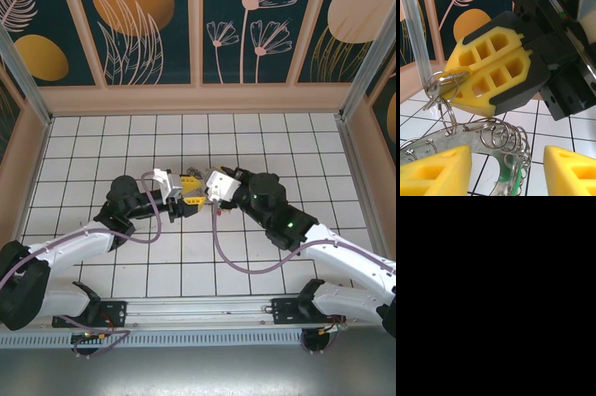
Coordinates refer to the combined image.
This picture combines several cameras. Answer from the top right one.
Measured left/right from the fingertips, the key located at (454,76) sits 3 cm left.
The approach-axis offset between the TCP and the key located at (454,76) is 2 cm.
